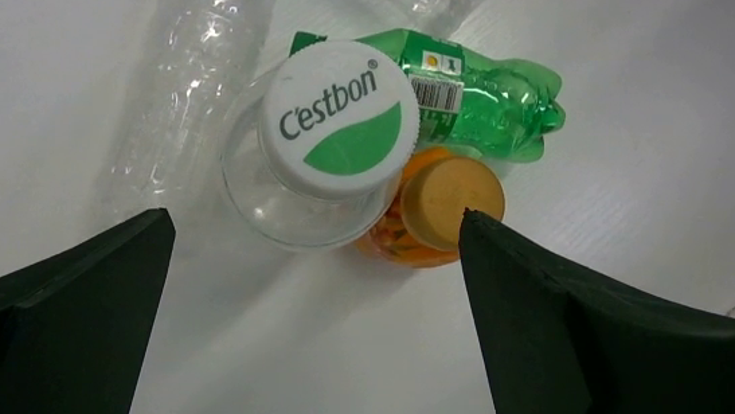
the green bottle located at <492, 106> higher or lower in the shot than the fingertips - higher
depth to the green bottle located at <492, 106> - 294 millimetres
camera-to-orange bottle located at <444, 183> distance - 220 millimetres
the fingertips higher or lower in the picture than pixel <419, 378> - higher
